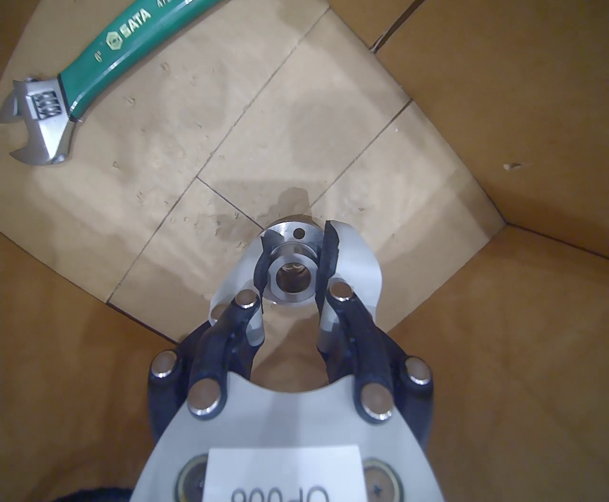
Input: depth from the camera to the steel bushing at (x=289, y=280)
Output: 12.6 cm, roughly.
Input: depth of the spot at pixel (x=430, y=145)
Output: 12.8 cm, roughly.
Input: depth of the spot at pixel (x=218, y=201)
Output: 14.2 cm, roughly.
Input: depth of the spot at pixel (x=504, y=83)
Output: 7.6 cm, roughly.
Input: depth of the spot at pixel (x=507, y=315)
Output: 11.8 cm, roughly.
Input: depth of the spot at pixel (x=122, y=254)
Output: 15.6 cm, roughly.
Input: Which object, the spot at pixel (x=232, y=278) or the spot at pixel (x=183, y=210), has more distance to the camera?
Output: My answer is the spot at pixel (x=183, y=210).
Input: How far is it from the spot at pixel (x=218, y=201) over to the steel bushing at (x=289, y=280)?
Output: Straight line: 6.7 cm.
